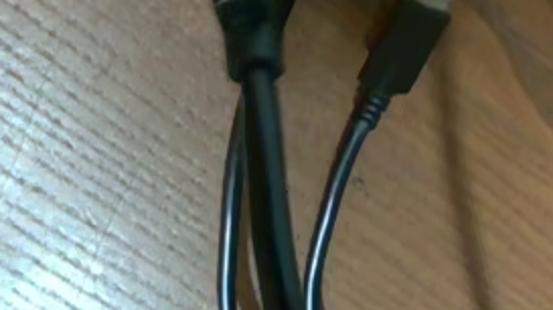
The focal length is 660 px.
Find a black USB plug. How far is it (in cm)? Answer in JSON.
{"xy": [406, 41], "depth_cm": 14.8}
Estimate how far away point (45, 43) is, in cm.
13.7
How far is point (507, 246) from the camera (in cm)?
17.2
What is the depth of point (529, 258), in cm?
17.4
